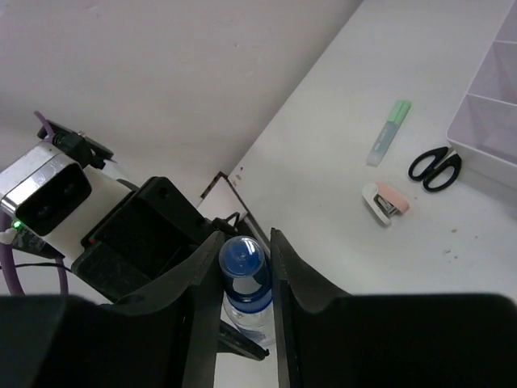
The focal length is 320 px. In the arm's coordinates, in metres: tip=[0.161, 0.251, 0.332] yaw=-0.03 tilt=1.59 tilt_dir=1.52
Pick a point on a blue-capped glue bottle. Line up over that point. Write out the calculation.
Blue-capped glue bottle: pixel (245, 267)
Going straight down, the gripper lands at: (468, 362)
Gap right in the picture: about 0.013 m, after correcting for the viewing angle (in raw pixels, the point is left of the landing spot)
Gap up in the picture: about -0.026 m, after correcting for the viewing angle (in raw pixels, the point is above the landing spot)
Picture right, in the arm's axes = (cos(yaw), sin(yaw)) = (cos(-0.03), sin(-0.03)) = (1.000, -0.030)
Picture up, in the arm's axes = (-sin(yaw), cos(yaw)) = (0.030, 1.000)
Move = gap right * picture right + gap up * picture up = 0.013 * (1.000, -0.030) + (-0.026) * (0.030, 1.000) = (0.012, -0.026) m
New position = tip + move = (0.161, 0.251) + (0.012, -0.026) = (0.173, 0.225) m
Distance to move = sqrt(0.012^2 + (-0.026)^2) = 0.029 m
Lined up before the move (within 0.02 m)? 0.029 >= 0.02, so no
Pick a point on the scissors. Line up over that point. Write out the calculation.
Scissors: pixel (440, 163)
Going straight down, the gripper lands at: (468, 362)
Gap right in the picture: about 0.064 m, after correcting for the viewing angle (in raw pixels, the point is left of the landing spot)
Gap up in the picture: about 0.233 m
Picture right, in the arm's axes = (cos(yaw), sin(yaw)) = (cos(-0.03), sin(-0.03)) = (1.000, -0.030)
Picture up, in the arm's axes = (-sin(yaw), cos(yaw)) = (0.030, 1.000)
Move = gap right * picture right + gap up * picture up = 0.064 * (1.000, -0.030) + 0.233 * (0.030, 1.000) = (0.071, 0.231) m
New position = tip + move = (0.161, 0.251) + (0.071, 0.231) = (0.232, 0.482) m
Distance to move = sqrt(0.071^2 + 0.231^2) = 0.242 m
Lined up before the move (within 0.02 m)? 0.242 >= 0.02, so no
